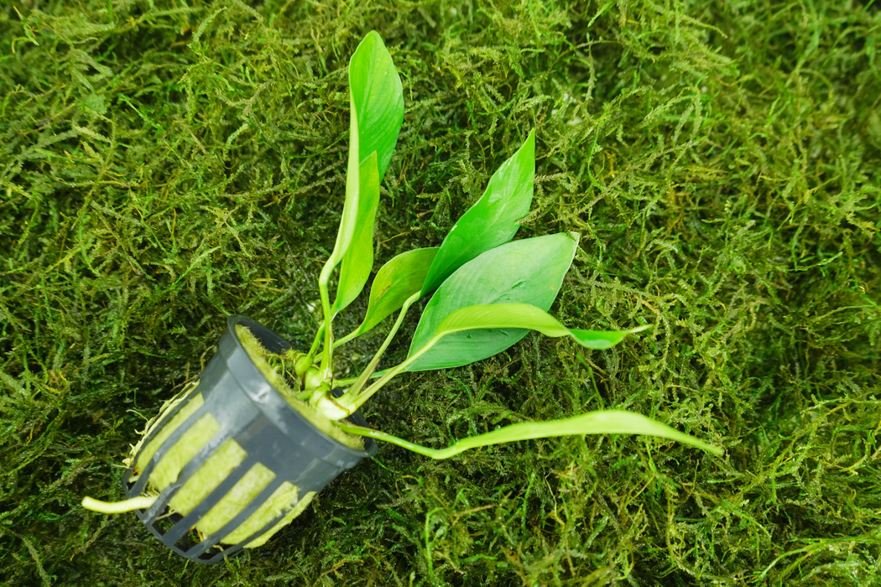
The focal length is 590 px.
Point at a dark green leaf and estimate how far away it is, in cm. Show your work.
Position in the image: (493, 286)
Edges: (407, 367), (576, 235)
Size in pixels = √((576 - 407)² + (367 - 235)²) = 214 px
True size ≈ 6.0 cm
Distance = focal length · true size / size in pixels = 590 · 6.0 / 214 = 16.5 cm
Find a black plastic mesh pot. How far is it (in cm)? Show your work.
Position in the image: (251, 446)
Edges: (169, 547), (288, 344)
Size in pixels = √((288 - 169)² + (547 - 344)²) = 235 px
True size ≈ 5.8 cm
Distance = focal length · true size / size in pixels = 590 · 5.8 / 235 = 14.6 cm
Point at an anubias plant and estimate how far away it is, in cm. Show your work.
Position in the image: (445, 331)
Edges: (106, 511), (533, 181)
Size in pixels = √((533 - 106)² + (511 - 181)²) = 540 px
True size ≈ 14.7 cm
Distance = focal length · true size / size in pixels = 590 · 14.7 / 540 = 16.1 cm
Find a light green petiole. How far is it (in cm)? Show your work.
Position in the image: (375, 358)
Edges: (345, 407), (418, 291)
Size in pixels = √((418 - 345)² + (407 - 291)²) = 137 px
True size ≈ 3.8 cm
Distance = focal length · true size / size in pixels = 590 · 3.8 / 137 = 16.4 cm
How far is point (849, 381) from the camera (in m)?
0.188
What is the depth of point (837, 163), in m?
0.207
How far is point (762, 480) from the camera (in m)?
0.175
